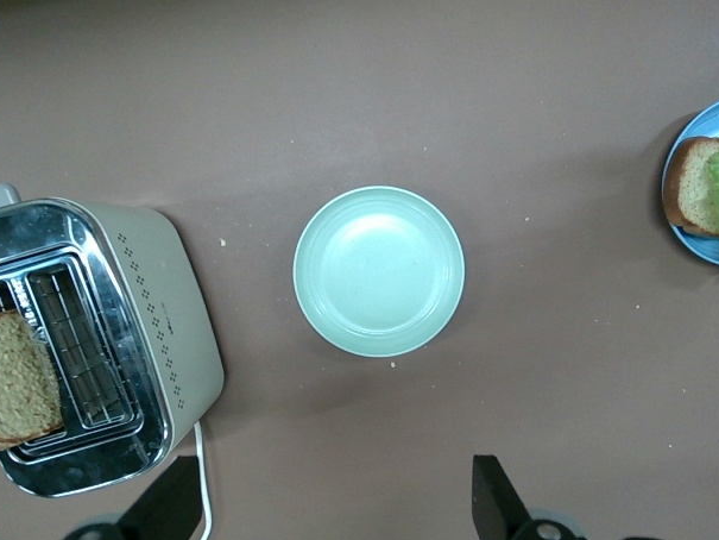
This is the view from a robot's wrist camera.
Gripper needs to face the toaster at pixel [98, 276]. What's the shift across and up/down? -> Move 21.0 cm to the left and 5.5 cm up.
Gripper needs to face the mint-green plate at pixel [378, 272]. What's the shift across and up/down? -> Move 2.3 cm to the right and 4.9 cm up.
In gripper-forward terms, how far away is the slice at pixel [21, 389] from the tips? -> Approx. 21.0 cm.
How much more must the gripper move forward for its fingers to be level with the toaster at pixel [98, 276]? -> That'd be 21.4 cm.
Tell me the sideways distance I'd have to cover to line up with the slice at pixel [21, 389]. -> Roughly 27.6 cm to the left.
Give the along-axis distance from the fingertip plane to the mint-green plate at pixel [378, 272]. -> About 39.4 cm.
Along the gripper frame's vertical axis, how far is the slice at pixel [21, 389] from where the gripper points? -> In the tool frame, the vertical correction needed to align with the slice at pixel [21, 389] is 3.8 cm down.
